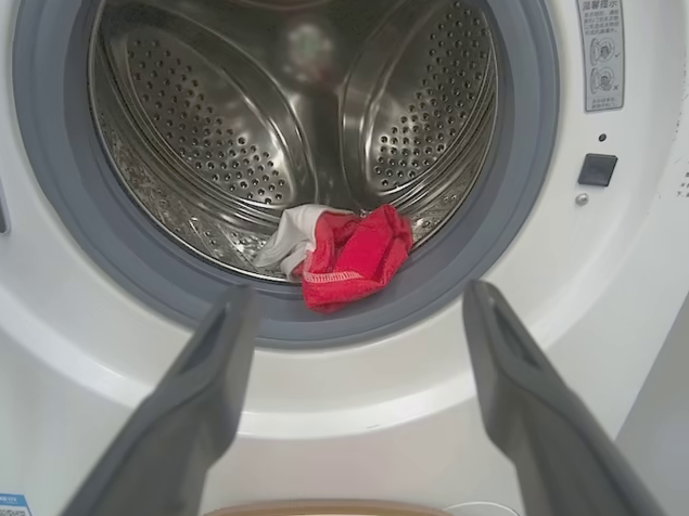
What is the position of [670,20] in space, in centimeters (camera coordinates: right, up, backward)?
(18.1, 13.2, -27.3)

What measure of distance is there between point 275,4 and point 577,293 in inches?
17.77

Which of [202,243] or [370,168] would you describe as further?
[370,168]

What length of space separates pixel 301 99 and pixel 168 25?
17.5cm

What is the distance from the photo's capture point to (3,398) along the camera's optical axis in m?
0.396

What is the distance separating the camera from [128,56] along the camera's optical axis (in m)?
0.577

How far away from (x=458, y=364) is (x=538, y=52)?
0.787 ft

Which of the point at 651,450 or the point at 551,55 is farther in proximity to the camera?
the point at 651,450

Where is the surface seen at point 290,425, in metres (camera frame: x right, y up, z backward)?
(-0.043, -0.133, -0.435)

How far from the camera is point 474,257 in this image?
1.204ft

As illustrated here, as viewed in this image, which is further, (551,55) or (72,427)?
(72,427)

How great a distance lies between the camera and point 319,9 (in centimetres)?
58.7

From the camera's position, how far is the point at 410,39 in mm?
584

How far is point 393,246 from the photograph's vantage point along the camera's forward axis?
42.5cm

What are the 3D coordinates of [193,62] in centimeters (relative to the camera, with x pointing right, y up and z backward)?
(-17.8, 23.2, -60.9)

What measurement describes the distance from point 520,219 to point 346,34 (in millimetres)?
367

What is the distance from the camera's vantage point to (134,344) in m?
0.398

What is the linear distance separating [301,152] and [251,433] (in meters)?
0.379

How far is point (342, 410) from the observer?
0.438 m

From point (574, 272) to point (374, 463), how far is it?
225mm

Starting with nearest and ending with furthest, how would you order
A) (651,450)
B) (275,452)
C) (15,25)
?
(15,25)
(275,452)
(651,450)

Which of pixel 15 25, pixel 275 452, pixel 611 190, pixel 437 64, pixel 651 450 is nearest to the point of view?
pixel 15 25

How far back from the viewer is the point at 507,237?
35.8 cm
